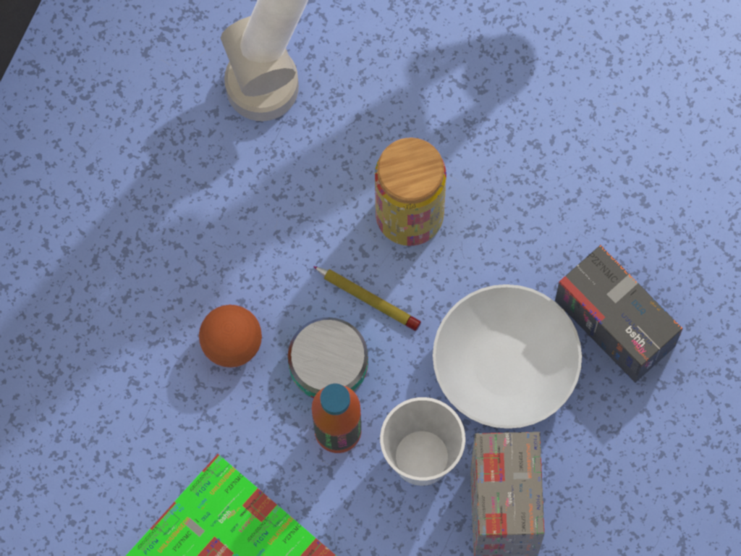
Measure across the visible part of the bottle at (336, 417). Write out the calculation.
Actual size: about 4.9 cm
Edge pixels: (313, 419), (360, 416)
Apparent size = sqrt((360 - 313)^2 + (419 - 416)^2) = 47 px
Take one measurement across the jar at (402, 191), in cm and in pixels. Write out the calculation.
Actual size: about 7.3 cm
Edge pixels: (375, 191), (445, 191)
Apparent size = 445 - 375 = 70 px
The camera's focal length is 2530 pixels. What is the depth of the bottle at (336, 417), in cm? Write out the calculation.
Depth = focal length * actual size / apparent size = 2530 * 4.9 / 47 = 263.8 cm
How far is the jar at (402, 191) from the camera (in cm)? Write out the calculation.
Depth = focal length * actual size / apparent size = 2530 * 7.3 / 70 = 263.8 cm
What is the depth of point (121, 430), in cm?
267.9
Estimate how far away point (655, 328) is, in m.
2.63
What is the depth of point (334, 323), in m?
2.67
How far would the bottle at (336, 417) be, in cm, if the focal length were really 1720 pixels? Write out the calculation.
Depth = focal length * actual size / apparent size = 1720 * 4.9 / 47 = 179.3 cm
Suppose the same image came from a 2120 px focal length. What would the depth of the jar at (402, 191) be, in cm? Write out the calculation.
Depth = focal length * actual size / apparent size = 2120 * 7.3 / 70 = 221.1 cm
